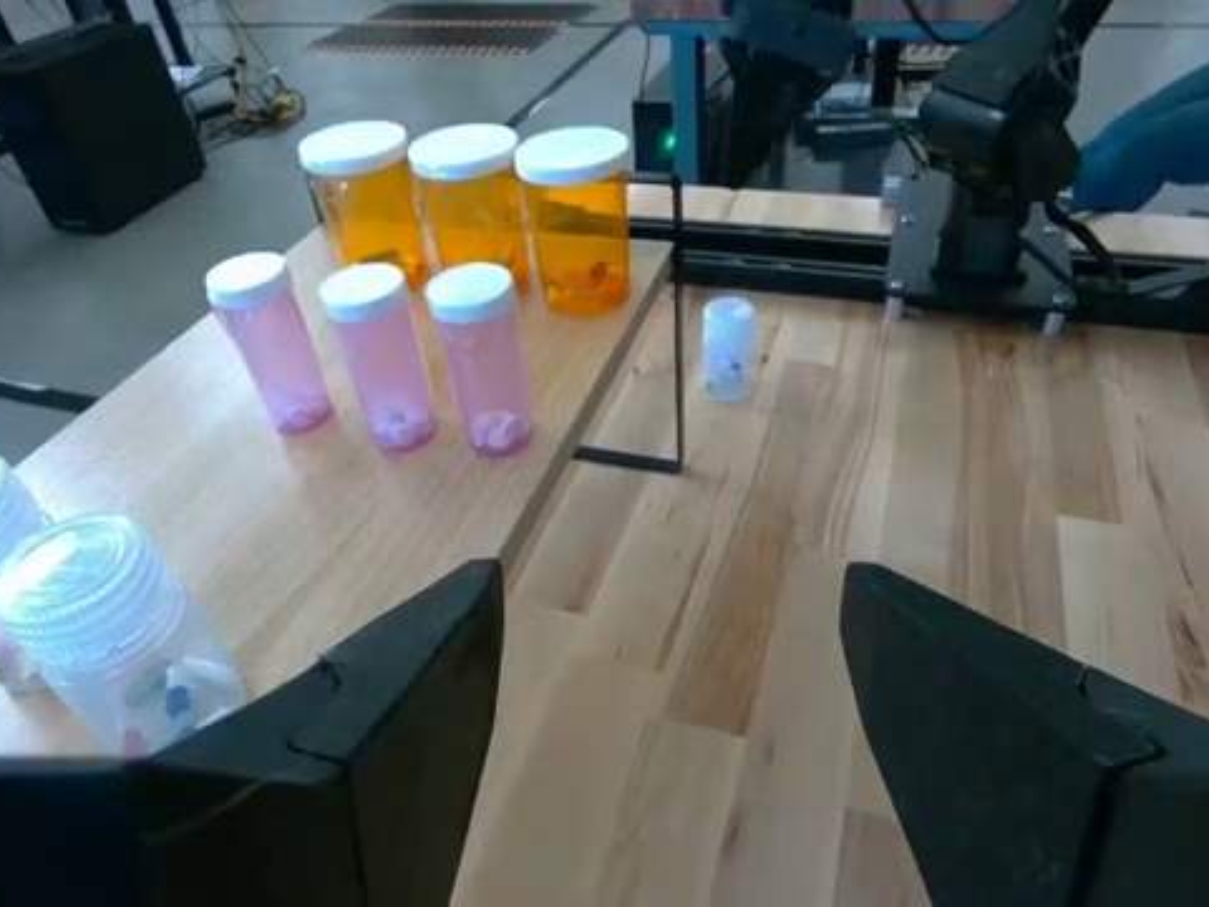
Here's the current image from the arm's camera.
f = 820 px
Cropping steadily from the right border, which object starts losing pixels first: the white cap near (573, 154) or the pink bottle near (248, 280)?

The white cap.

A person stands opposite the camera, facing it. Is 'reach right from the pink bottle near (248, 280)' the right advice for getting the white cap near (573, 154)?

No.

